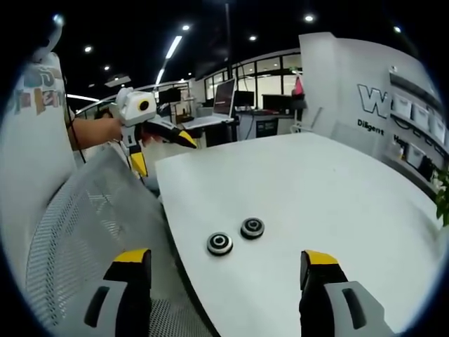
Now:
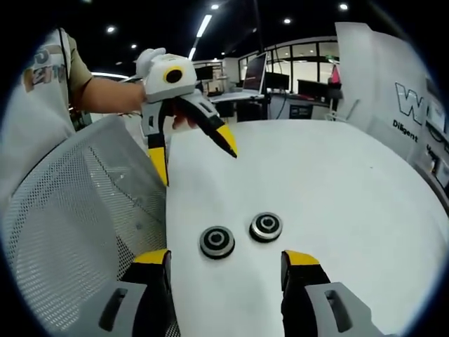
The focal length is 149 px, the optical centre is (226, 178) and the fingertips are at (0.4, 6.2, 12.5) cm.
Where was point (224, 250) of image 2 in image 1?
[226, 248]
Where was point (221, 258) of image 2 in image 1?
[224, 255]
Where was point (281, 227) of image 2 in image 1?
[263, 226]
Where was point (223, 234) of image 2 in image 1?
[223, 237]
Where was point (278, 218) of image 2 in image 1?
[260, 221]
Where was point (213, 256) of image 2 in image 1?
[218, 253]
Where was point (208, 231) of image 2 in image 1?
[212, 236]
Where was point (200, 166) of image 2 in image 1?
[188, 186]
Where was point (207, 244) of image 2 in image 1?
[212, 245]
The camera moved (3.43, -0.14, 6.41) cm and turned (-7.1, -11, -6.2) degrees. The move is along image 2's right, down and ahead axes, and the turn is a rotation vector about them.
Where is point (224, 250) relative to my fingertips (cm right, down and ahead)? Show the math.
Match in image 1: (226, 248)
Lens distortion: small
Without the rotation = (226, 248) rotated by (7.1, 11, 6.2) degrees = (248, 228)
Disparity in x = 248 - 224 = 24 px
Pixels from centre = 248 - 226 = 22 px
Depth = (focal length × move right - pixels from centre × move ahead) / disparity = (149 × 3.43 - 22 × 6.41) / 24 = (511.07 - 141.02) / 24 = 370.05 / 24 = 15.4 cm
Right of the camera ≈ -0.2 cm
Down from the camera ≈ 8.2 cm
Offset = (right, down, depth) - fingertips = (-0.2, 8.2, 15.4) - (0.4, 6.2, 12.5) = (-0.6, 2.0, 2.9) cm
Between the fingers? no
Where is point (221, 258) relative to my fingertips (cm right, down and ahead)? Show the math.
Match in image 1: (224, 255)
Lens distortion: small
Without the rotation = (224, 255) rotated by (7.1, 11, 6.2) degrees = (245, 234)
Disparity in x = 245 - 221 = 24 px
Pixels from centre = 245 - 226 = 19 px
Depth = (focal length × move right - pixels from centre × move ahead) / disparity = (149 × 3.43 - 19 × 6.41) / 24 = (511.07 - 121.79) / 24 = 389.28 / 24 = 16.2 cm
Right of the camera ≈ -0.6 cm
Down from the camera ≈ 9.7 cm
Offset = (right, down, depth) - fingertips = (-0.6, 9.7, 16.2) - (0.4, 6.2, 12.5) = (-1.0, 3.5, 3.7) cm
Between the fingers? no
